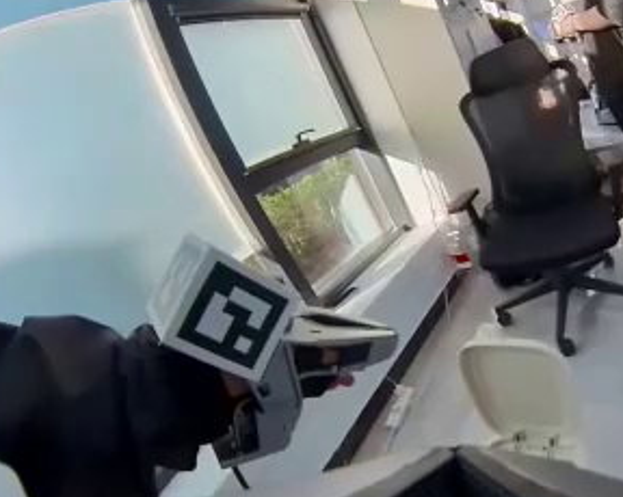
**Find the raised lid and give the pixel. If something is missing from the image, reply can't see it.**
(515, 385)

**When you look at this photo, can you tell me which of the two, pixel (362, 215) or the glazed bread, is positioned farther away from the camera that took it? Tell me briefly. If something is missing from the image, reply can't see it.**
can't see it

